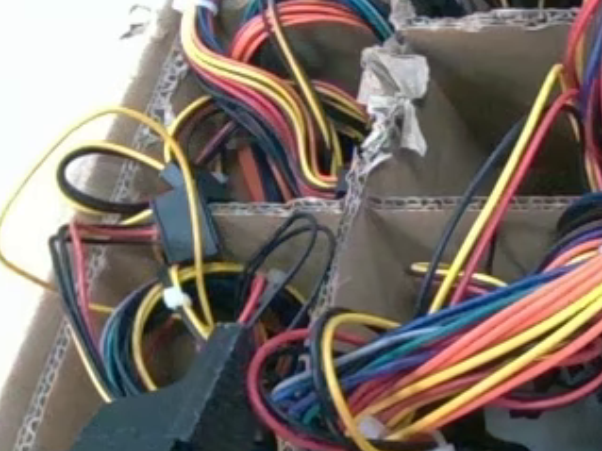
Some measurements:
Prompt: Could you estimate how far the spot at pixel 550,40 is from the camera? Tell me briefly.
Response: Somewhere near 23.4 cm.

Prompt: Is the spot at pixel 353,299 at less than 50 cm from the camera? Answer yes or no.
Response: Yes

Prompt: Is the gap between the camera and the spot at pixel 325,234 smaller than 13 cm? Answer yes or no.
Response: No

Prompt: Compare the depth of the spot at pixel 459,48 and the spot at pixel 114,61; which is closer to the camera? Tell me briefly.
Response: The spot at pixel 459,48, it seems.

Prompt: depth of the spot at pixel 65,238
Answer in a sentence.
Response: Its depth is about 22.7 cm.

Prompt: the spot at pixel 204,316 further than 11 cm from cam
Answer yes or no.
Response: Yes

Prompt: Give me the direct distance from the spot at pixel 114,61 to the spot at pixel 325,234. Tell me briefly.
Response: Straight line: 10.5 cm.

